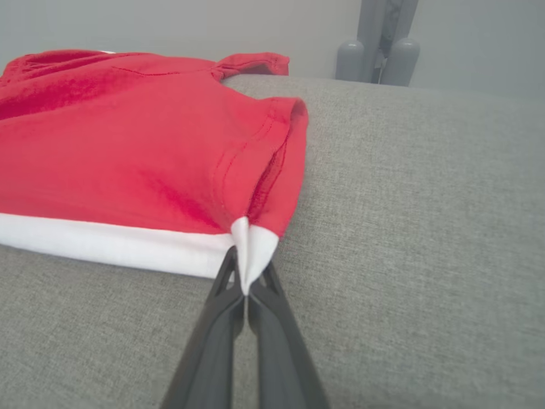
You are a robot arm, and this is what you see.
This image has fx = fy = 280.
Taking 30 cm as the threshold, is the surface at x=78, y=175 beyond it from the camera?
No
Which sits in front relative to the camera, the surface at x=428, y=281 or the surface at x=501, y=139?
The surface at x=428, y=281
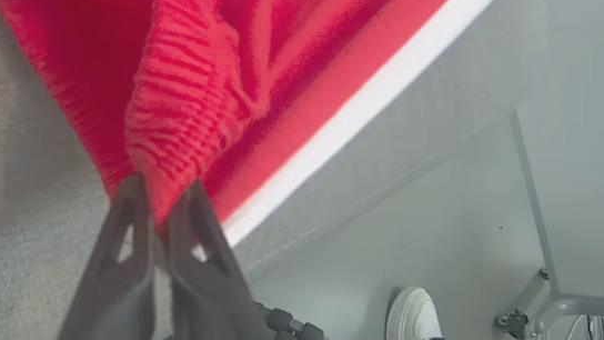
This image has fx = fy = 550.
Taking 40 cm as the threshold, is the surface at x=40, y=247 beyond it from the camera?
No
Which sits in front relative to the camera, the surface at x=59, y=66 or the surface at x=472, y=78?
The surface at x=59, y=66
